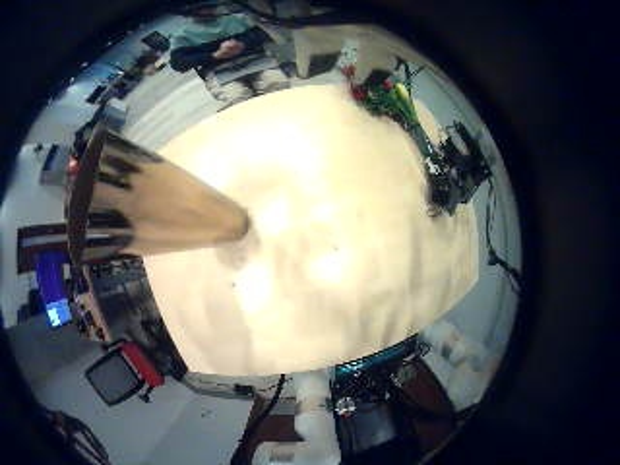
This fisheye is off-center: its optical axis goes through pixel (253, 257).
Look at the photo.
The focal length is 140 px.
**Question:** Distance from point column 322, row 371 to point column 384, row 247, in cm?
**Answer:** 38.3 cm

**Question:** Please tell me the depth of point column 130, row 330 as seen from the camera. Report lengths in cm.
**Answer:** 154.5 cm

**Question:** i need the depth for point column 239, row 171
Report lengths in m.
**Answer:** 0.303 m

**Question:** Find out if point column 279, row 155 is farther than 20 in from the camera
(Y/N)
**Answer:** N

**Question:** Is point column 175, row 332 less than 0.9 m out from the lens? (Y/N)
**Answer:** Y

